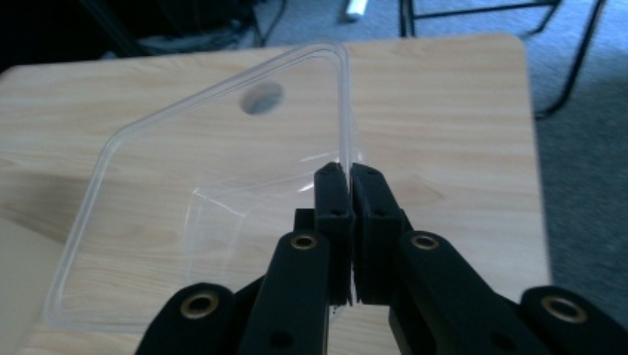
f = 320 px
how far away is the worktop at pixel x=451, y=111 from the camera in this shot
Use m. Leave out the unit. -> 0.273
How far apart, point to point, are the surface at x=70, y=53 and the worktop at pixel x=451, y=111 in m? Leave out the unit. -> 1.615
What's the range from the camera to the surface at x=120, y=31 in m? Leave out the unit. -> 1.336
What's the distance from my viewpoint to the surface at x=492, y=42 in m? Leave out the unit. -> 0.303
How do the surface at x=98, y=117 and the surface at x=70, y=53 compare, which is closer to the camera? -> surface at x=98, y=117
Find the distance between the surface at x=542, y=240 and the camera. Use m. Leave out the unit. -> 0.202
The surface at x=120, y=169 nearer to the lens than the surface at x=610, y=231? (yes/no) -> Yes
For the log: distance between the surface at x=120, y=169 and the surface at x=120, y=31 in m? Leave out the unit. -> 1.302
